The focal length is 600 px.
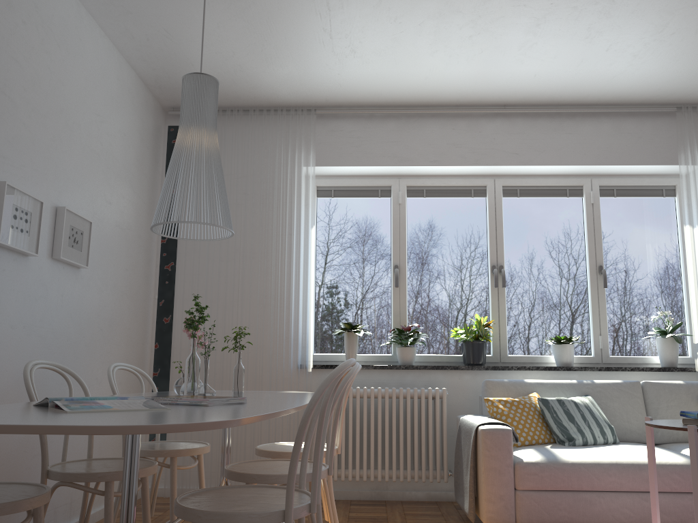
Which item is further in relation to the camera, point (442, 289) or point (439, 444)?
point (442, 289)

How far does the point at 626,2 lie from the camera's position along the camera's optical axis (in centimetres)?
333

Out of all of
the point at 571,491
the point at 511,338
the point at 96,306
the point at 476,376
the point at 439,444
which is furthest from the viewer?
the point at 511,338

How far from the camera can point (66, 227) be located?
314cm

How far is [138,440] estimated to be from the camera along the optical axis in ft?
5.62

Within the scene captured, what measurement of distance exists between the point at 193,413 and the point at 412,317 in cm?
328

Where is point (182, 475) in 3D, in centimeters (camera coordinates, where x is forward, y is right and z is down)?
(424, -117, 143)

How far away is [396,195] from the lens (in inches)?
190

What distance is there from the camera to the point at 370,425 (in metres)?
4.32

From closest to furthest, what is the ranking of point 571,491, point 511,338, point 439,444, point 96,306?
point 571,491 < point 96,306 < point 439,444 < point 511,338

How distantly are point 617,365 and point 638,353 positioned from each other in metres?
0.19

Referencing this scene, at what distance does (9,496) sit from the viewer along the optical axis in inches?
69.4

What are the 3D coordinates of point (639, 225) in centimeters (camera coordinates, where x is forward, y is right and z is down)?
(475, 229, -37)

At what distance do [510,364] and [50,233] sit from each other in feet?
10.7

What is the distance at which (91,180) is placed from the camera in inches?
138

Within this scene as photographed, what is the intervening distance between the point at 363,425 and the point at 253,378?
0.87 metres

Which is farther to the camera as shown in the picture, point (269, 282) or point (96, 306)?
point (269, 282)

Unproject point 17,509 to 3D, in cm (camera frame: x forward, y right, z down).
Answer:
(168, -92, 66)

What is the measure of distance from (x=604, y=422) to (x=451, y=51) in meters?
2.50

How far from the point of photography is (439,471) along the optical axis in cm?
404

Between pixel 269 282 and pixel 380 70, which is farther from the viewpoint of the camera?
pixel 269 282

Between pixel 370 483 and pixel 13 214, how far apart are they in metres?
2.87

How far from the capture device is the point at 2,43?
8.73 feet
